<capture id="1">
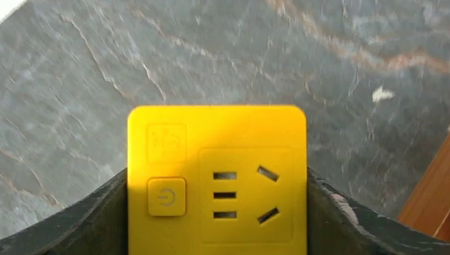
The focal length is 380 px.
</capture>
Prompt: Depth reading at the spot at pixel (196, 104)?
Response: 21.7 centimetres.

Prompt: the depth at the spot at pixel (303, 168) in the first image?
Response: 12.3 centimetres.

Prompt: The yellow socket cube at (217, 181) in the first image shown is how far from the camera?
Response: 12.1 centimetres.

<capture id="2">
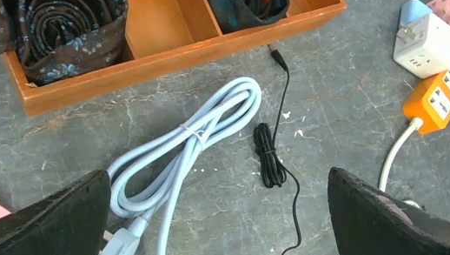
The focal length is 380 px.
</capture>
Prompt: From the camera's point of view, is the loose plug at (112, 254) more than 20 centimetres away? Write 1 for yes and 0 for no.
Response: 1

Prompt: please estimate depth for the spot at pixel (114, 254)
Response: 27.3 centimetres.

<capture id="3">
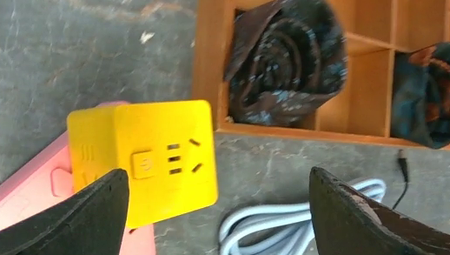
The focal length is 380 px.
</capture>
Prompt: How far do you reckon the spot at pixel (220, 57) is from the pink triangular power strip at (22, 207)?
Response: 15.0 centimetres.

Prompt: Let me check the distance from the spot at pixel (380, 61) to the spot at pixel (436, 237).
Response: 29.3 centimetres.

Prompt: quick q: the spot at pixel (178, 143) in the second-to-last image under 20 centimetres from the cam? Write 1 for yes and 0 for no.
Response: 0

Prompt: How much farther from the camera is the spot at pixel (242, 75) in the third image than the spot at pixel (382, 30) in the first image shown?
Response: 4.9 centimetres.

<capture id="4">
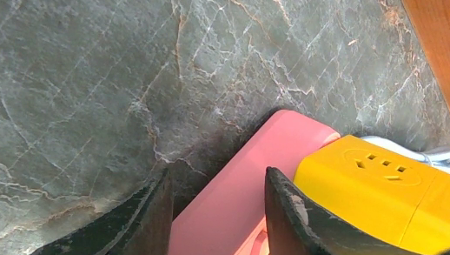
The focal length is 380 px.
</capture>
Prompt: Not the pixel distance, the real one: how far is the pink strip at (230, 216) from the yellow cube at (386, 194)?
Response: 5.9 centimetres.

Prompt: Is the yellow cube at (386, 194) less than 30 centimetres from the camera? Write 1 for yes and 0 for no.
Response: 1

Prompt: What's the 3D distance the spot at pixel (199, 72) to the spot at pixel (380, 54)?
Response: 13.3 centimetres.

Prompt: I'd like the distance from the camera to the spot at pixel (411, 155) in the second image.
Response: 48.1 centimetres.

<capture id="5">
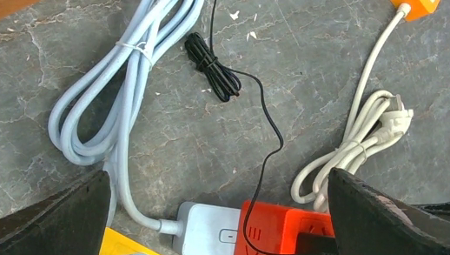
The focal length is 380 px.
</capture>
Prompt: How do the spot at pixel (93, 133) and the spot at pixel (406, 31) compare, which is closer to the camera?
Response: The spot at pixel (93, 133).

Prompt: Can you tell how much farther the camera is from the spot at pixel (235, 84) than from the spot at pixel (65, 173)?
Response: 6.0 centimetres.

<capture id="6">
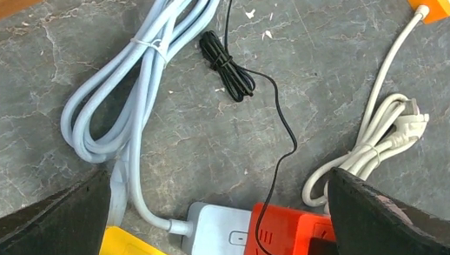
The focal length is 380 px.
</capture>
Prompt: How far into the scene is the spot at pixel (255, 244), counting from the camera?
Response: 28.2 centimetres.

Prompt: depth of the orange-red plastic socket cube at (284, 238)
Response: 25.5 centimetres.

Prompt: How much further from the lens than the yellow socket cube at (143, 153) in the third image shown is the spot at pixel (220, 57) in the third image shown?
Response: 7.8 centimetres.

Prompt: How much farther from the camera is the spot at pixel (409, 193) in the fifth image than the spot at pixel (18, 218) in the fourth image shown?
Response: 31.8 centimetres.

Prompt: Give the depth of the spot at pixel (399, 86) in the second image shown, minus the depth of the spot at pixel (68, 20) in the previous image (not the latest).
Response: 22.6 centimetres.

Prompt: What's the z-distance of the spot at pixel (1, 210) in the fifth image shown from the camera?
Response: 24.9 centimetres.

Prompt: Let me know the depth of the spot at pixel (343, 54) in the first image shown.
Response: 20.3 centimetres.

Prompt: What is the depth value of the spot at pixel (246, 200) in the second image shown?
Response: 36.5 centimetres.

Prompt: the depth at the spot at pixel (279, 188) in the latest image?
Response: 34.6 centimetres.

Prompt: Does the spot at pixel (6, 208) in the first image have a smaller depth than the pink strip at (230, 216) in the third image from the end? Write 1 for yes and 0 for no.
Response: 0

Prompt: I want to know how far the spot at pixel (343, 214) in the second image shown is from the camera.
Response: 12.8 centimetres.

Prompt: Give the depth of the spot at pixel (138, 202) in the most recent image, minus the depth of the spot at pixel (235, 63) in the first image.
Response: 4.5 centimetres.

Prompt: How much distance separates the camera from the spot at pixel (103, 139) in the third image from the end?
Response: 13.4 centimetres.

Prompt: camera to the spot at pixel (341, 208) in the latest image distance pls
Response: 13.1 centimetres.

